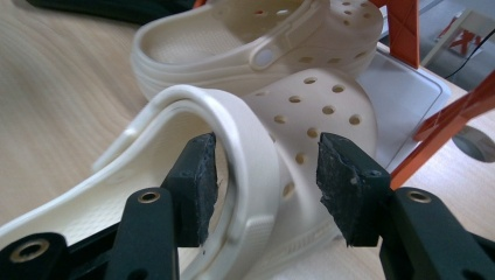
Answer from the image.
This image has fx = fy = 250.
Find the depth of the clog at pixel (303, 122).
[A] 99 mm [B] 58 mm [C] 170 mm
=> [C] 170 mm
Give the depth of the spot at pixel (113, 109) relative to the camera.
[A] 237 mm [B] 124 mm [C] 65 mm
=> [A] 237 mm
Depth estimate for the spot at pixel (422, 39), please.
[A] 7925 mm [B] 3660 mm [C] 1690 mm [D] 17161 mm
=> [C] 1690 mm
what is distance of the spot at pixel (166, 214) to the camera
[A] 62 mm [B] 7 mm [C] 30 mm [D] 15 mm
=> [A] 62 mm
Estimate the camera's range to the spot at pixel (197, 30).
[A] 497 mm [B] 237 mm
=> [B] 237 mm
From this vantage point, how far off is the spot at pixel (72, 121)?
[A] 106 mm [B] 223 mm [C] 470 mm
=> [B] 223 mm
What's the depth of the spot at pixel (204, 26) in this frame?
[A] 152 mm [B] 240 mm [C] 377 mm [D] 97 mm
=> [B] 240 mm
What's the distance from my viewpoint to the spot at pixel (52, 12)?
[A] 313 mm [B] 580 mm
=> [A] 313 mm
